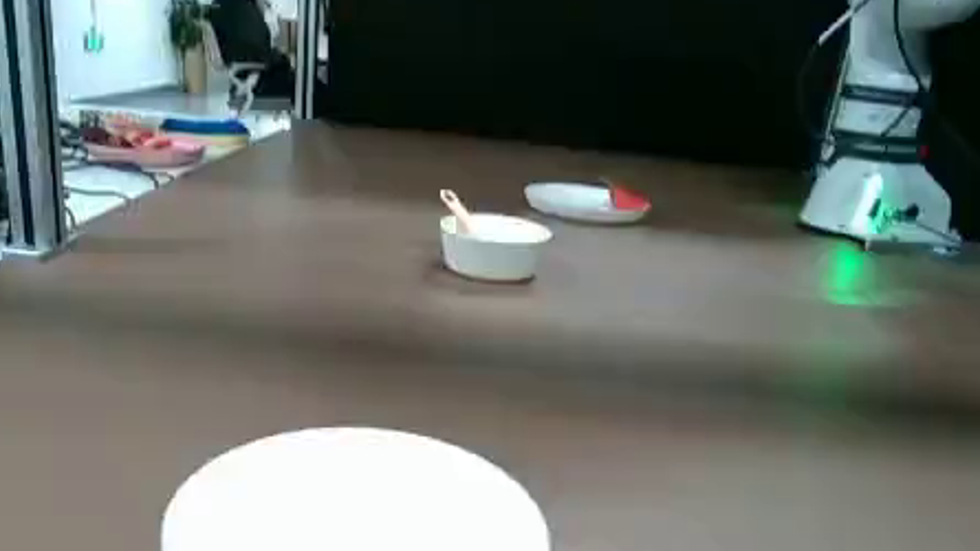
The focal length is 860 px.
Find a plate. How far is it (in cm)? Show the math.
Position in the image: (562, 199)
Endpoints: (526, 197), (651, 209)
Span in the image = sqrt((651 - 526)^2 + (209 - 197)^2) = 126 px
True span: about 17.9 cm
Distance from the camera = focal length * true span / span in the image = 860 * 17.9 / 126 = 122.2 cm
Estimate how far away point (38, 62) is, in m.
0.781
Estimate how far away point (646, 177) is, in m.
1.594
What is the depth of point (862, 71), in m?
1.185
